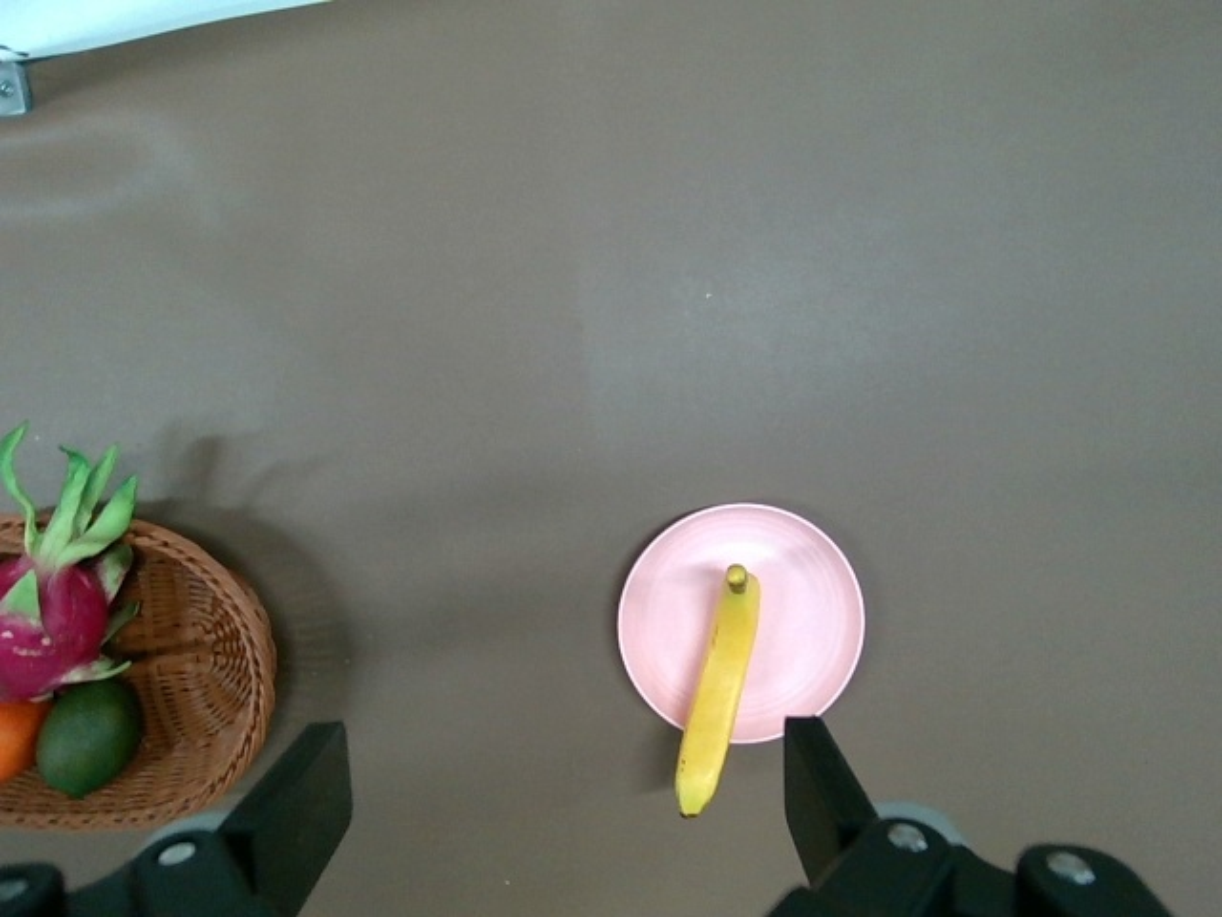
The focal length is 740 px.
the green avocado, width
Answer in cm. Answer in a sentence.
Width-wise, the green avocado comes in at 6.4 cm.
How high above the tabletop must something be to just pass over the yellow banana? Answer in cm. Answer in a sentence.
Measured up from the tabletop, the highest point of the yellow banana is at 7.8 cm.
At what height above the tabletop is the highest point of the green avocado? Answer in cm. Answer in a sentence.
The top of the green avocado is 9.4 cm above the tabletop.
